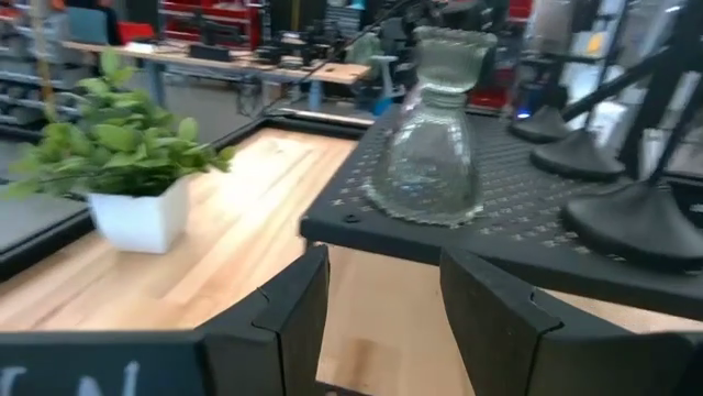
Question: I need the approach-axis distance from the fingertips to the tall black holder at [628, 220]. Reply in plain English.
Answer: The axial distance from the jaws to the tall black holder at [628, 220] is 2.8 inches.

Question: which way to nudge the arm for the tall black holder at [628, 220], left or right
Reply in plain English.
Answer: To grasp the tall black holder at [628, 220], the jaws have to slide right.

